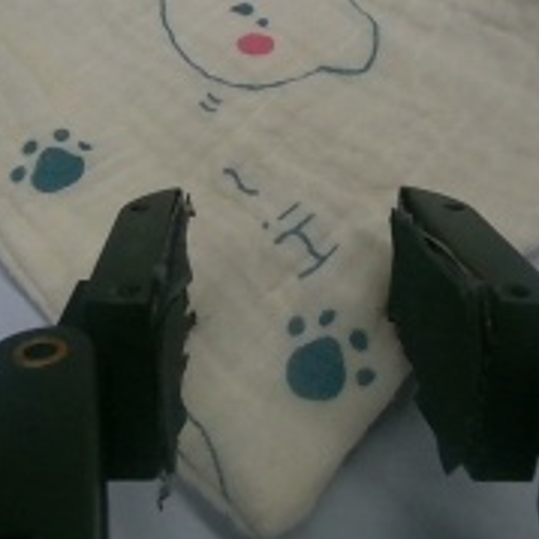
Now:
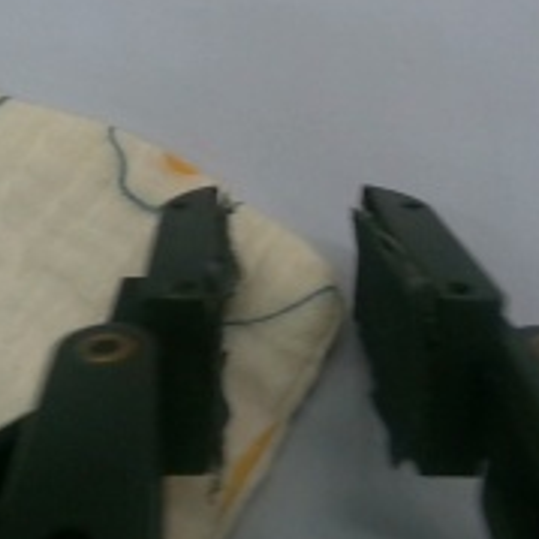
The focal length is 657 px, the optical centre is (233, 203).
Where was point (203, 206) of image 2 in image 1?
on the gripper
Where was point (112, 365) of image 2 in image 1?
on the gripper
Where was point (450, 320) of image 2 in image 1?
on the gripper
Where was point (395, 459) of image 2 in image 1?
on the gripper
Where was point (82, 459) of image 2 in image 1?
on the gripper
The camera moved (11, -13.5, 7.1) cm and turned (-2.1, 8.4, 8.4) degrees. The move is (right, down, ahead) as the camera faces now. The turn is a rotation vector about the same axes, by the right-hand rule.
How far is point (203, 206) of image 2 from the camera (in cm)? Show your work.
Match in image 1: it moves with the camera, so can't triangulate
Estimated depth ~ 9.6 cm
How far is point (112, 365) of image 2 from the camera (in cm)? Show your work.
Match in image 1: it moves with the camera, so can't triangulate
Estimated depth ~ 6.8 cm
